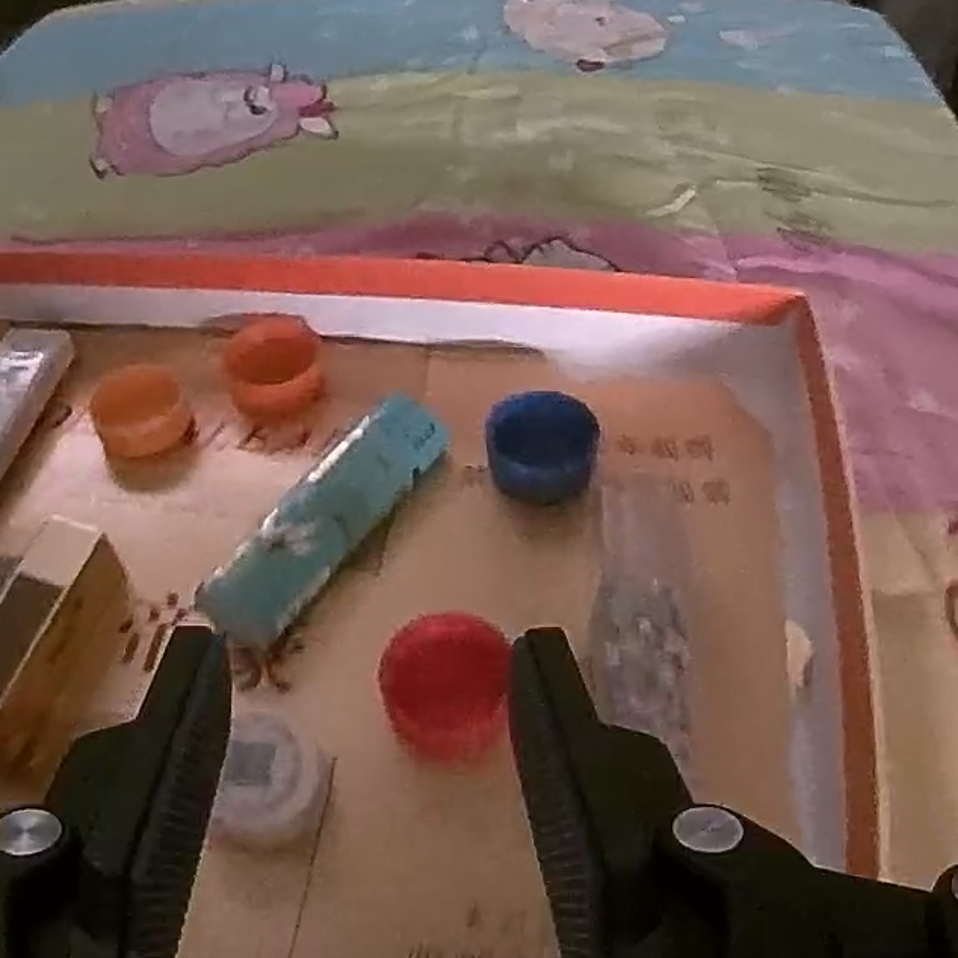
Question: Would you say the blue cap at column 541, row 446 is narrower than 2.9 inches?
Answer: Yes.

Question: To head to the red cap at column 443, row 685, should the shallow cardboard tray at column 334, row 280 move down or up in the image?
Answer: Down.

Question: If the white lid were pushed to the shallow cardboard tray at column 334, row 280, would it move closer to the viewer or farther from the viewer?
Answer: Farther.

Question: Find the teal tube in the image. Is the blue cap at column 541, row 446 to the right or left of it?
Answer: Right.

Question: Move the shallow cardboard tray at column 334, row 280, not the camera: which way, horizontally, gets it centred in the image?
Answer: Right.

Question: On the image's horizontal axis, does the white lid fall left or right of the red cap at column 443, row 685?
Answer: Left.

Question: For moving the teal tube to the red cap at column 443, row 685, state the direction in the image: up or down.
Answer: Down.

